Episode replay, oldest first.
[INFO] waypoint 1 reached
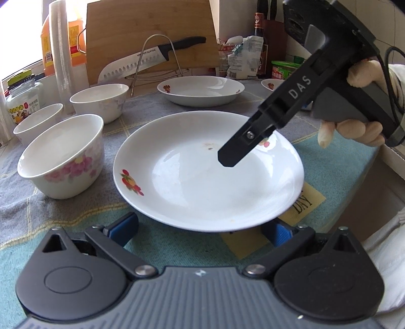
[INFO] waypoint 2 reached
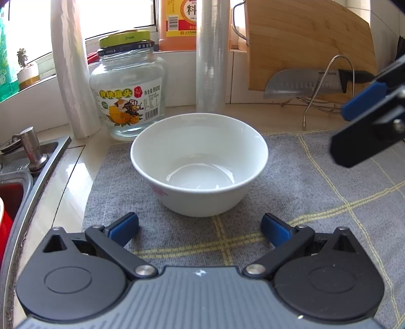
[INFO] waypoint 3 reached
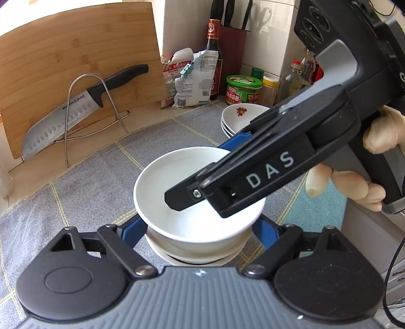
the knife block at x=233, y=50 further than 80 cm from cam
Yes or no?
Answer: no
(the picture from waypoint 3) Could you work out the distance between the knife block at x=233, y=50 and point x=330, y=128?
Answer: Around 53.8 cm, point to point.
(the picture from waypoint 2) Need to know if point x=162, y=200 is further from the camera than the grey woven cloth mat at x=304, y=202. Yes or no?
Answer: no
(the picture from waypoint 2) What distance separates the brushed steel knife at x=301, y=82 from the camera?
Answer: 25.3 cm or so.
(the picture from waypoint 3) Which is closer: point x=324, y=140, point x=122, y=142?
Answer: The closer one is point x=324, y=140.
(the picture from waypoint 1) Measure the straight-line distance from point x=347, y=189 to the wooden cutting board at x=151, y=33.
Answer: About 51.6 cm, straight-line.
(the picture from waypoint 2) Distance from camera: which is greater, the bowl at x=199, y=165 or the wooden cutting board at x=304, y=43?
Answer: The wooden cutting board, it's more distant.
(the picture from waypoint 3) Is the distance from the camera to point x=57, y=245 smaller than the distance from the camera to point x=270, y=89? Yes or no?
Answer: yes
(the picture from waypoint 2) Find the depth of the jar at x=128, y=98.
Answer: About 20.8 cm.
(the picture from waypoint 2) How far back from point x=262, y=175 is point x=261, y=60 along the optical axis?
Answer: 5.9 cm.
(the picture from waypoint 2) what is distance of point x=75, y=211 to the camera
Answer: It's about 15.2 cm away.
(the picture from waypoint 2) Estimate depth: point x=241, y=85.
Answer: Close to 33.6 cm.
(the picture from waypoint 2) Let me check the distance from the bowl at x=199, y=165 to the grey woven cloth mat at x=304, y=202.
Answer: Best guess: 11.4 cm.
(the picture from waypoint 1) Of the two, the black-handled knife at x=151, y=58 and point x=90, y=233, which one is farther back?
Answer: It's the black-handled knife at x=151, y=58.
